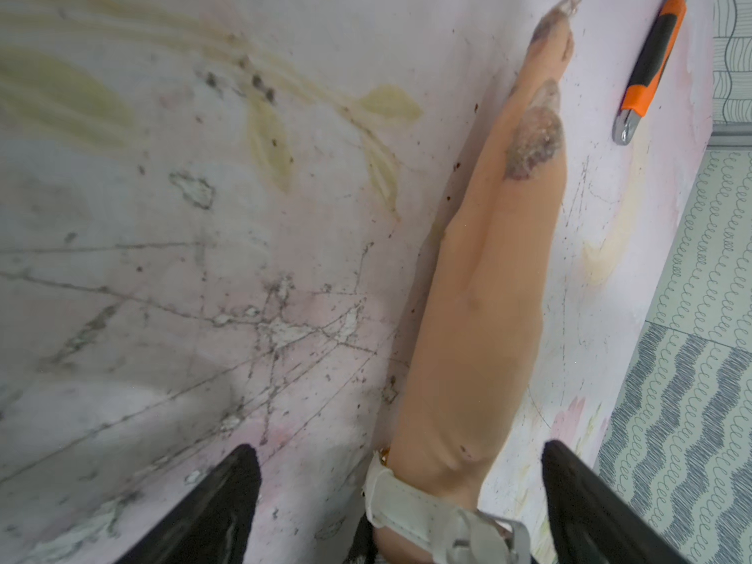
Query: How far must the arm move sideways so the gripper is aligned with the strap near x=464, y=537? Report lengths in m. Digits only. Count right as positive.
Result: +0.020
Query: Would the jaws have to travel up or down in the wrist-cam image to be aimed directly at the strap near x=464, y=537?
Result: down
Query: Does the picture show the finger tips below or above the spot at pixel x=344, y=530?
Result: above
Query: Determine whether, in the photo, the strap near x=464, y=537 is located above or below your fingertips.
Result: below
